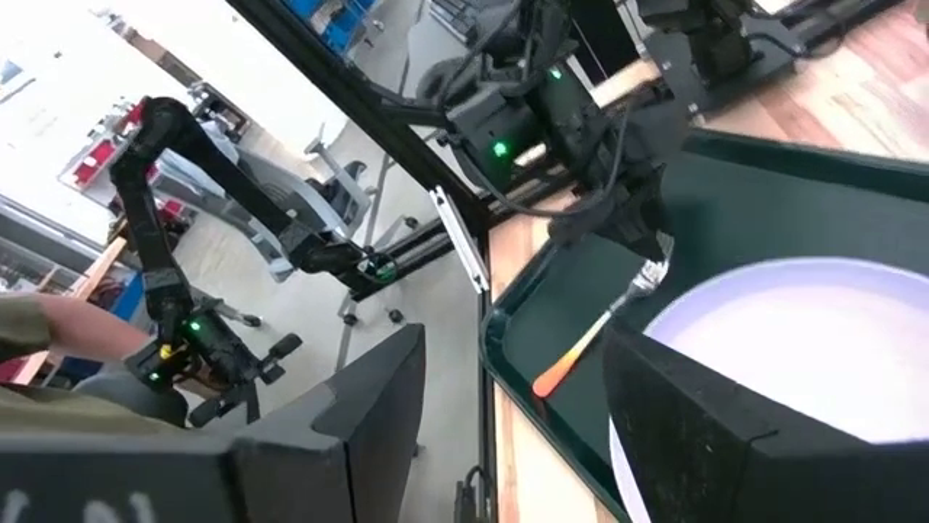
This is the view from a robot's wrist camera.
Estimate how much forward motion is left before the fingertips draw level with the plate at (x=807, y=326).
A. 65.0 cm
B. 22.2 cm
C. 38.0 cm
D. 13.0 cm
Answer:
B.
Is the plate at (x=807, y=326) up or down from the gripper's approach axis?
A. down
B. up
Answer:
A.
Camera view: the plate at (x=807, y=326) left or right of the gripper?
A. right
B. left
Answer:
A.
